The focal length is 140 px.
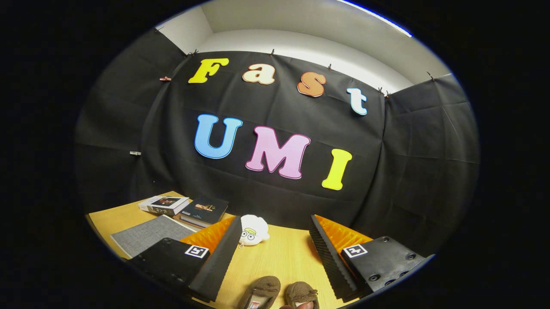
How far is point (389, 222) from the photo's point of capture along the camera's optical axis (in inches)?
25.21

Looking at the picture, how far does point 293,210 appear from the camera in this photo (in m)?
0.890

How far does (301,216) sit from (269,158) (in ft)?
1.669

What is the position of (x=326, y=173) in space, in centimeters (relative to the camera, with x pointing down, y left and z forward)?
(10.6, -31.9, 90.9)

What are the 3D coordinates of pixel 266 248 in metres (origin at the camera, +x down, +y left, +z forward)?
(0.443, 0.054, 0.500)

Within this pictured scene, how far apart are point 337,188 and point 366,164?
326 millimetres

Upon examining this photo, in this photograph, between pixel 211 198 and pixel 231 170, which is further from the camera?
pixel 231 170

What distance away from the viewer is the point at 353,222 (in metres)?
0.950

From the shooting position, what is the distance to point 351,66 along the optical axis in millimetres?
967

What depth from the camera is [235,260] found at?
37.3 cm

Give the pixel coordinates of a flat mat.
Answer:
[148,234]

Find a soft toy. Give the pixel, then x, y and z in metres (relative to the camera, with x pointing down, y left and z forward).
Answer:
(253, 231), at (0.340, 0.105, 0.511)

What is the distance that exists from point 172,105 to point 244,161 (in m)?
0.792

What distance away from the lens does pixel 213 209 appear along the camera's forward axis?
54.9 cm

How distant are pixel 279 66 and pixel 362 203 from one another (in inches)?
55.49

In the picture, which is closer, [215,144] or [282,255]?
[282,255]

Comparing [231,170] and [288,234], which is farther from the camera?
[231,170]

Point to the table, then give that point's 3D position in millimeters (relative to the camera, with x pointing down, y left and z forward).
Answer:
(283, 252), at (463, -21, 485)

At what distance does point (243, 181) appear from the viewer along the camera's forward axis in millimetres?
856

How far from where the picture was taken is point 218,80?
0.823 metres
